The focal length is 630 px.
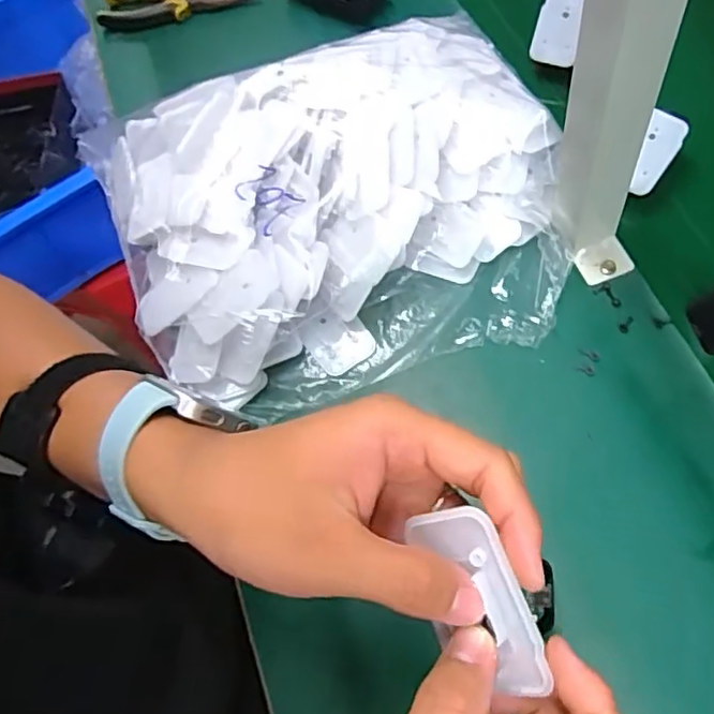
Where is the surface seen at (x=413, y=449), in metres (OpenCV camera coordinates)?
(0.021, 0.033, 0.225)

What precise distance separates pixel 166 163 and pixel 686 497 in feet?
1.485

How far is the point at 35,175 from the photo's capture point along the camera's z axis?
3.191 ft

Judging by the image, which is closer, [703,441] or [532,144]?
[703,441]

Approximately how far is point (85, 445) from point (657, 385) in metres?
0.342

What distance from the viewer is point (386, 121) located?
47.3 centimetres

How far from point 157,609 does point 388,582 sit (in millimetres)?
198

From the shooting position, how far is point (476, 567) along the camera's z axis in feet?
0.710

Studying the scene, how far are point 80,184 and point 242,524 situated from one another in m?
0.692

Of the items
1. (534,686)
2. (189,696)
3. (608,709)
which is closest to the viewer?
(608,709)

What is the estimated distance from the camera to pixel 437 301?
1.575 ft

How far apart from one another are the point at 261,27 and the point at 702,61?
439mm

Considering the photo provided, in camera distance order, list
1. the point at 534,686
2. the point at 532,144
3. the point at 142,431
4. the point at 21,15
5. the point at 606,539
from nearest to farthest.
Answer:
the point at 534,686, the point at 142,431, the point at 606,539, the point at 532,144, the point at 21,15

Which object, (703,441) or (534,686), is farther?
(703,441)

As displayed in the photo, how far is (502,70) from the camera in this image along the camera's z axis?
48.3 centimetres

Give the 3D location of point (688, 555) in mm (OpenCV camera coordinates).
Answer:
(209, 125, 373)

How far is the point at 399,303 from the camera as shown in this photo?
1.607 feet

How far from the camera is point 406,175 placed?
18.39 inches

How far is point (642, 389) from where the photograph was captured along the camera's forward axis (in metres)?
0.410

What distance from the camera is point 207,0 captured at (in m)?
0.669

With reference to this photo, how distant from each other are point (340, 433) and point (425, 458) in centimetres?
3.2

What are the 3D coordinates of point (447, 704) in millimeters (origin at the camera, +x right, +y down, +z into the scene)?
(29, 109, 198)
